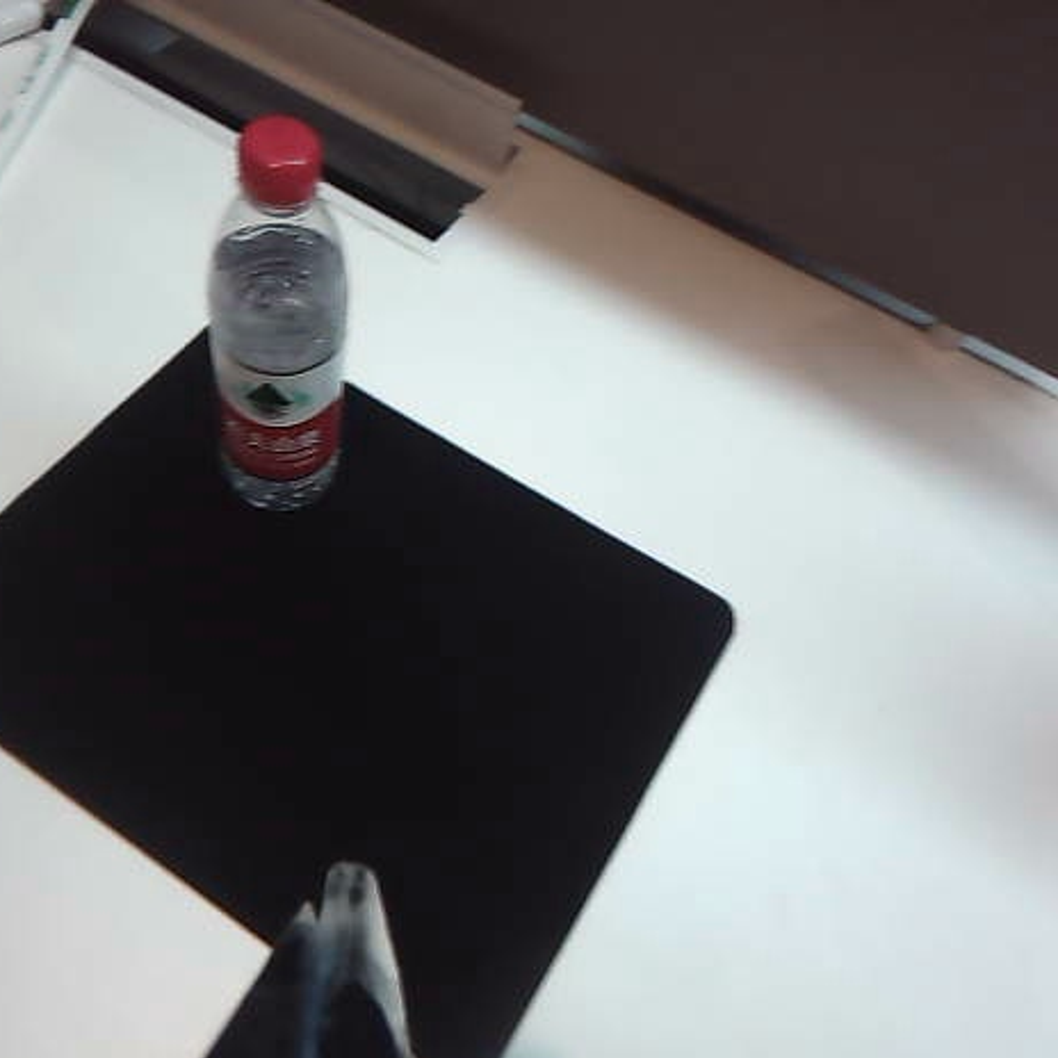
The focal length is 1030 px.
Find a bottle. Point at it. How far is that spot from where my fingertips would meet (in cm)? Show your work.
Where the fingertips would meet: pixel (319, 947), depth ≈ 9.6 cm
Bottle: pixel (279, 283), depth ≈ 43.4 cm
Ahead = object depth - fingertip depth = 43.4 - 9.6 = 33.8 cm
Right of the fingertips ≈ -4.9 cm
Down from the fingertips ≈ -14.6 cm
Total distance = √(ahead² + right² + down²) = √(33.8² + (-4.9)² + (-14.6)²) = 37.1 cm
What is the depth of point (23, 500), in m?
0.566
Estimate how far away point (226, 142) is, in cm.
73.2
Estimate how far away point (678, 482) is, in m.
0.620
